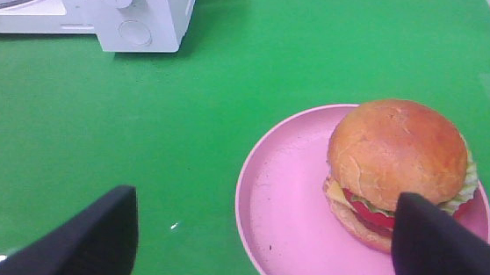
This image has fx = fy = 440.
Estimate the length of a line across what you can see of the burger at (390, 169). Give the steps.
True span ~ 11.7 cm
Opposite edges: (330, 207), (456, 128)
Span in the image = sqrt((456 - 330)**2 + (207 - 128)**2) = 149 px
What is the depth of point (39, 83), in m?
0.518
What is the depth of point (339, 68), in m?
0.508
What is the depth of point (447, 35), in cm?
53.8
